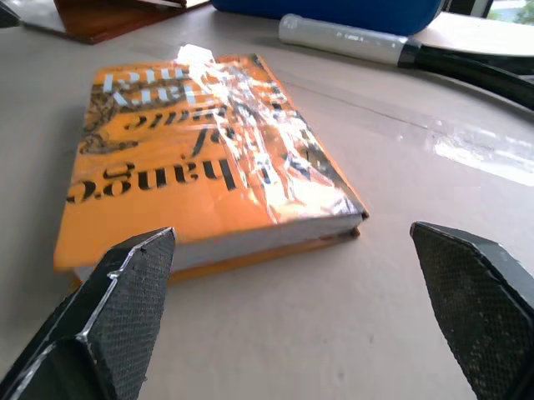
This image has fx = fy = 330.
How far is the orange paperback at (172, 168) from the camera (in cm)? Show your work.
True span ≈ 13.4 cm
Opposite edges: (71, 178), (328, 155)
Span in the image = √((328 - 71)² + (178 - 155)²) = 258 px
Distance = focal length × true span / span in the image = 330 × 13.4 / 258 = 17.1 cm
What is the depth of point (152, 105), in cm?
21.1
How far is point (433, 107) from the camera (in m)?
0.285
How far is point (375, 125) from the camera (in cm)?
26.1
